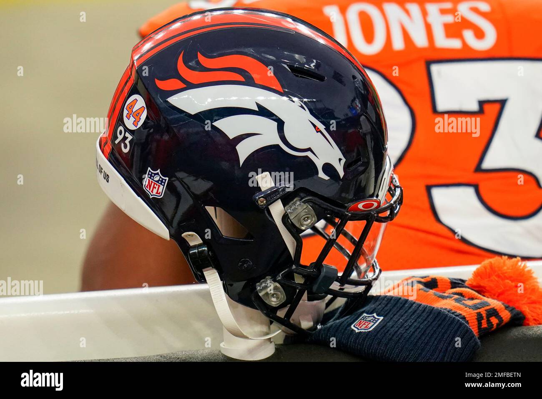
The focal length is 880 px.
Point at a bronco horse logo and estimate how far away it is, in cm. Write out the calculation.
Position in the image: (252, 100)
Opposite edges: (178, 69), (343, 159)
Size in the image = sqrt((343 - 178)^2 + (159 - 69)^2) = 188 px
Physical size: about 18.9 cm
Depth = focal length * physical size / size in the image = 880 * 18.9 / 188 = 88.5 cm
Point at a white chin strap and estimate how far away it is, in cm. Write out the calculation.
Position in the image: (244, 314)
Opposite edges: (254, 338), (258, 175)
Size in the image = sqrt((258 - 254)^2 + (338 - 175)^2) = 163 px
Physical size: about 17.0 cm
Depth = focal length * physical size / size in the image = 880 * 17.0 / 163 = 91.8 cm
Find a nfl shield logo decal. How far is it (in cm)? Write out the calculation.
Position in the image: (366, 322)
Opposite edges: (352, 328), (382, 316)
Size in the image = sqrt((382 - 352)^2 + (328 - 316)^2) = 32 px
Physical size: about 3.6 cm
Depth = focal length * physical size / size in the image = 880 * 3.6 / 32 = 99.0 cm
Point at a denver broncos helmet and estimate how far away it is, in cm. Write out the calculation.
Position in the image: (254, 156)
Opposite edges: (148, 37), (369, 289)
Size in the image = sqrt((369 - 148)^2 + (289 - 37)^2) = 335 px
Physical size: about 34.3 cm
Depth = focal length * physical size / size in the image = 880 * 34.3 / 335 = 90.1 cm
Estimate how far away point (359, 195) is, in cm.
91.4
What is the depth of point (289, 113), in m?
0.88
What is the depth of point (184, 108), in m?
0.88
